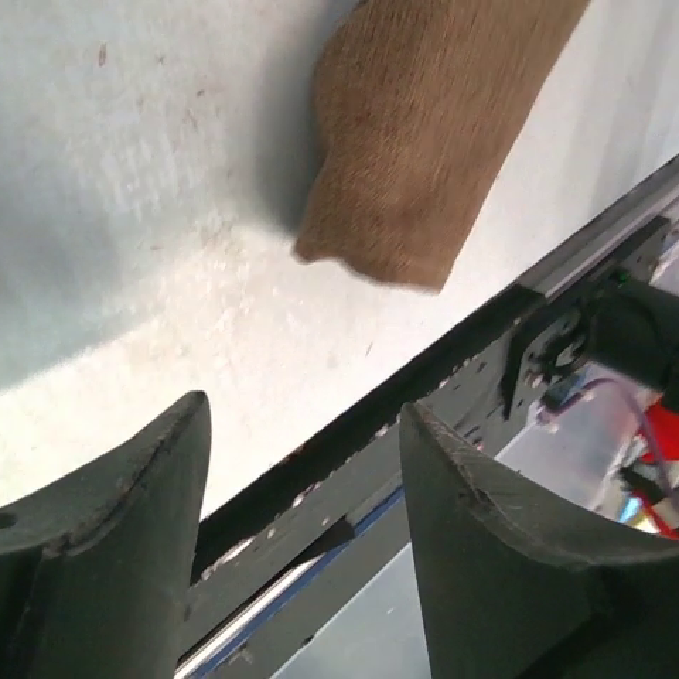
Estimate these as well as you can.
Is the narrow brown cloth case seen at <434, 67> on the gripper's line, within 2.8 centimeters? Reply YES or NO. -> NO
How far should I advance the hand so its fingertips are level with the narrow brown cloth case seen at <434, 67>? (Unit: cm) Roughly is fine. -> 7 centimeters
